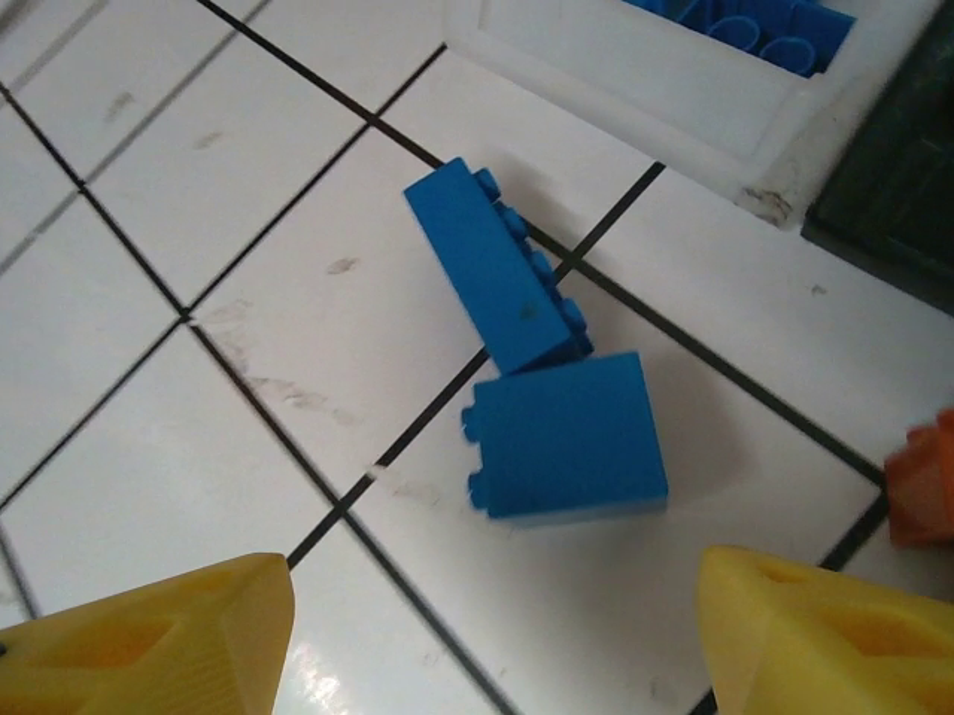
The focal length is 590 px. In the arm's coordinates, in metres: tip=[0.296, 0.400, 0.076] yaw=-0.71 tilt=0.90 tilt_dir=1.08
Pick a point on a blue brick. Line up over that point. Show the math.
Blue brick: pixel (531, 328)
Spot straight below the gripper: (556, 593)
Error right in the picture ≈ 0.004 m
Error up in the picture ≈ 0.057 m
Picture right, in the arm's axes = (cos(yaw), sin(yaw)) = (cos(-0.71), sin(-0.71)) = (0.758, -0.652)
Picture up, in the arm's axes = (-sin(yaw), cos(yaw)) = (0.652, 0.758)
Move = error right × picture right + error up × picture up = 0.004 × (0.758, -0.652) + 0.057 × (0.652, 0.758) = (0.040, 0.041) m
Goal = tip + move = (0.296, 0.400) + (0.040, 0.041) = (0.336, 0.441) m
Distance to move = √(0.040² + 0.041²) = 0.057 m
Lined up to begin with (within 0.02 m)? 0.057 ≥ 0.02, so no
